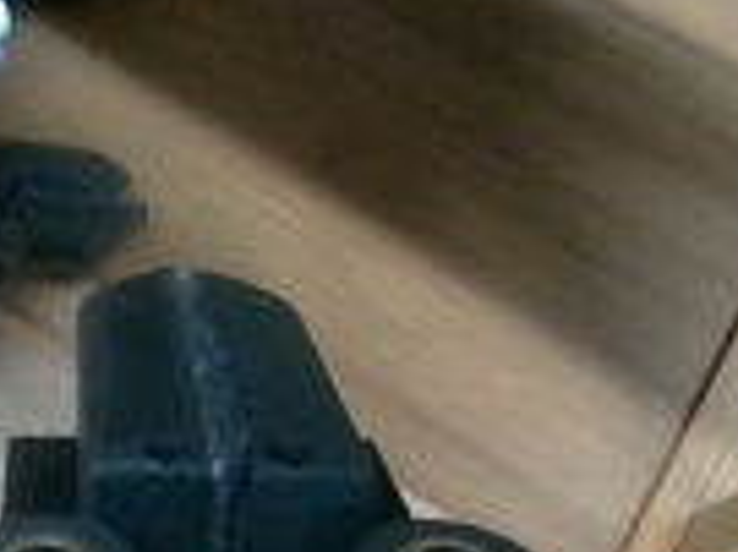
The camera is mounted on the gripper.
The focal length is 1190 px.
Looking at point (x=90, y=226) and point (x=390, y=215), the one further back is point (x=390, y=215).
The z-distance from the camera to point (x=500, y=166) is 33.6 centimetres.
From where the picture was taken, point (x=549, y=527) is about 29.2 centimetres away.
